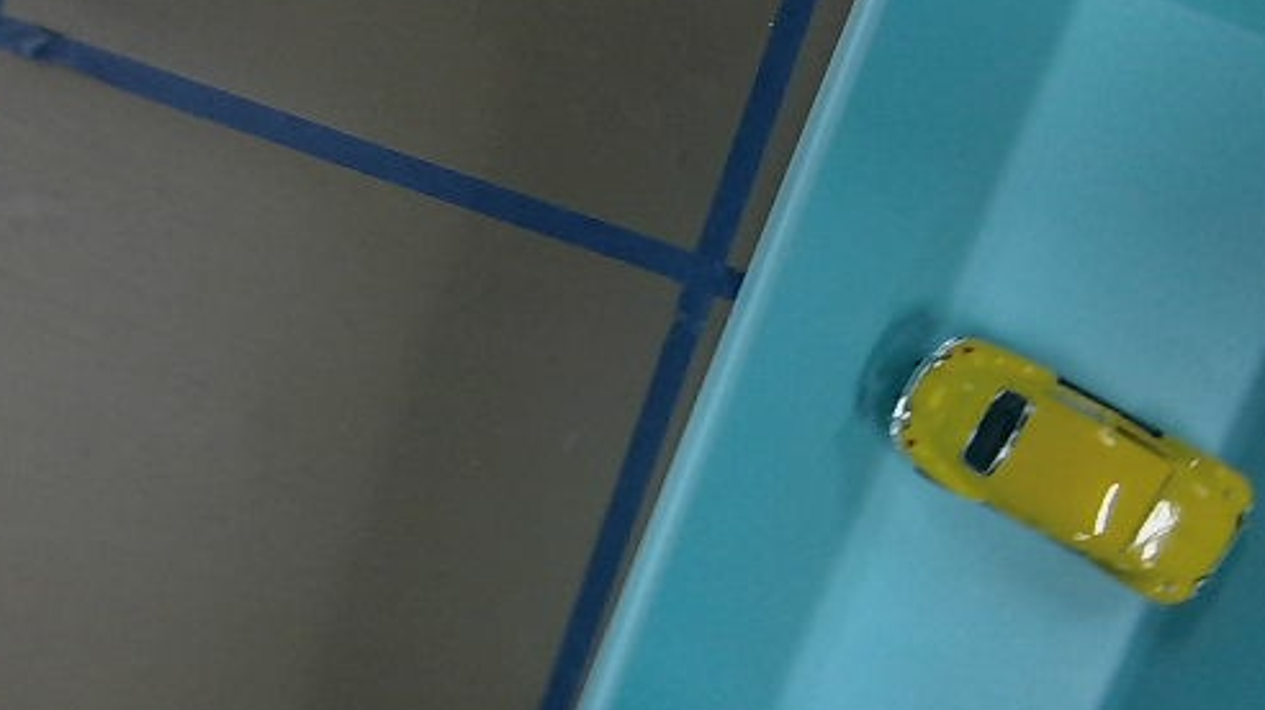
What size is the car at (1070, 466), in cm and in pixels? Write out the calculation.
Physical size ≈ 10.7 cm
Endpoints: (908, 378), (1226, 552)
Apparent size = sqrt((1226 - 908)^2 + (552 - 378)^2) = 362 px
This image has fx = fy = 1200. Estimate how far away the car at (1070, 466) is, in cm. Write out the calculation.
Distance from the camera = focal length * physical size / apparent size = 1200 * 10.7 / 362 = 35.5 cm
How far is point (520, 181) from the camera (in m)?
0.374
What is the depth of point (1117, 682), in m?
0.392
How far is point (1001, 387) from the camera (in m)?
0.349
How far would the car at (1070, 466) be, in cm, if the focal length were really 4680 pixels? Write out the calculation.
Distance from the camera = focal length * physical size / apparent size = 4680 * 10.7 / 362 = 138.3 cm
